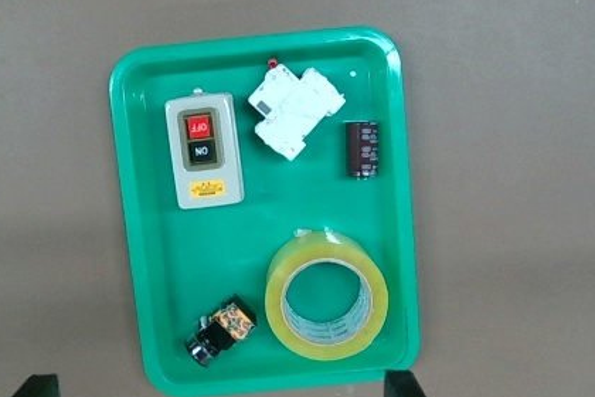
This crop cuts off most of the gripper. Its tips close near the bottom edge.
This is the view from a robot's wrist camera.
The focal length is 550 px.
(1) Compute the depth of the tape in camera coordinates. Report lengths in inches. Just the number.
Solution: 21.3
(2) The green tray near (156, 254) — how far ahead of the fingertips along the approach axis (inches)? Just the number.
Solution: 14.1
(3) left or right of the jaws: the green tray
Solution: left
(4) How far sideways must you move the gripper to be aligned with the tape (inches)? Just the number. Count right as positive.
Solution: 3.1
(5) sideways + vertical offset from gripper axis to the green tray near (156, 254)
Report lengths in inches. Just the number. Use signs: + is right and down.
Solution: -3.5, 1.8
